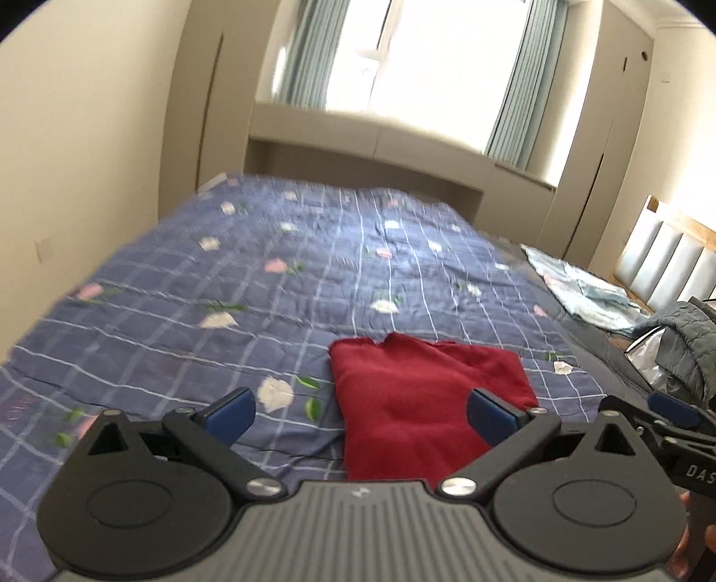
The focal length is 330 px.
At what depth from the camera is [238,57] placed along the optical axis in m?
1.30

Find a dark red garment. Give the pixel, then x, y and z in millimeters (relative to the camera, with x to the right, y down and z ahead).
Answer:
(421, 399), at (66, 99, 352)

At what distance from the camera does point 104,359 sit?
1.051ft

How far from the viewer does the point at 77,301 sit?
0.38 m

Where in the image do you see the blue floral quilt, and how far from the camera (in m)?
[269, 287], 0.561 m

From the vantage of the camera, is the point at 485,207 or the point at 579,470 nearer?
the point at 579,470

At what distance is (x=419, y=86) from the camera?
1.89m

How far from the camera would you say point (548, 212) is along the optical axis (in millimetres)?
1814

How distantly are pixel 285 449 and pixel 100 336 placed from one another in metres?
0.30

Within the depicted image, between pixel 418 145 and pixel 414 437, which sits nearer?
pixel 414 437

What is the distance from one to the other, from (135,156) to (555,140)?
101.07 inches

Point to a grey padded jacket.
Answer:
(689,340)

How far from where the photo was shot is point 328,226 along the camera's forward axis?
90.2 cm

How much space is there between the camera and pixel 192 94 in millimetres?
1379

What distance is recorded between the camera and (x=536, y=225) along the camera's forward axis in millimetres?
1867

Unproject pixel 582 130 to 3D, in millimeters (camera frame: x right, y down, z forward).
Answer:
(1390, -1126, 1507)

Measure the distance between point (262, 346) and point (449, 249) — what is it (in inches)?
27.02

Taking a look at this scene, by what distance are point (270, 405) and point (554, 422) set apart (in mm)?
320

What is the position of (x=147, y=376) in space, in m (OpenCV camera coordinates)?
(-0.254, 0.080, 0.329)

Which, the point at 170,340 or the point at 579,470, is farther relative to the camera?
the point at 170,340
